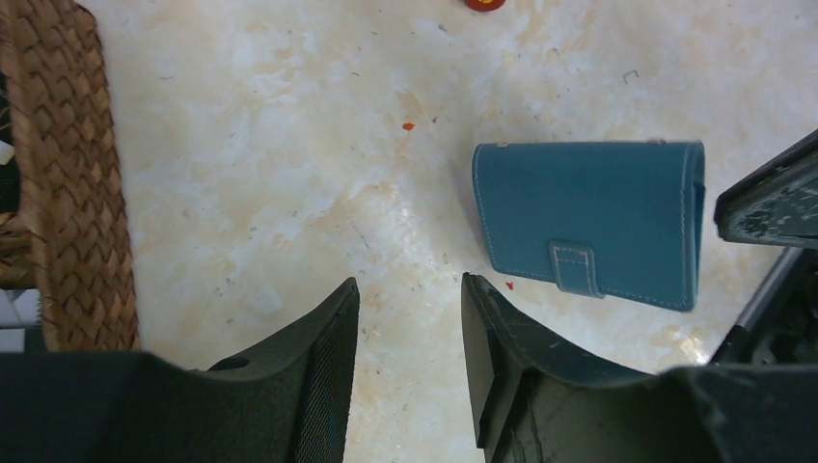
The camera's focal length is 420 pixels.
How far do I shift left or right to line up with the brown woven basket at x=67, y=175, in centimetres? Answer: Left 11.8cm.
In which direction and by how much should the end effector translate sideways to align with the flat teal-blue fabric card holder at x=588, y=218, in centimetres? Answer: Right 7.7cm.
Tell me the along-axis distance from the gripper's tips to the brown woven basket at x=67, y=175. [centimetres] Answer: About 2.3cm.
please estimate depth for the flat teal-blue fabric card holder at x=588, y=218
[centimetres] Answer: About 18.5cm.
